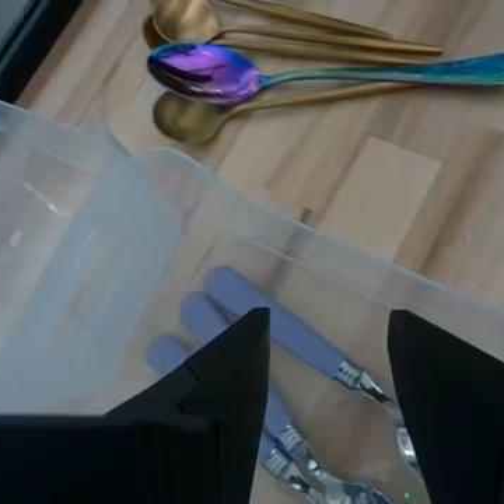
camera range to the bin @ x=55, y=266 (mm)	275
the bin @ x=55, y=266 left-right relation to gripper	left
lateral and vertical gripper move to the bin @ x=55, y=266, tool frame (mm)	left: 157 and down: 45
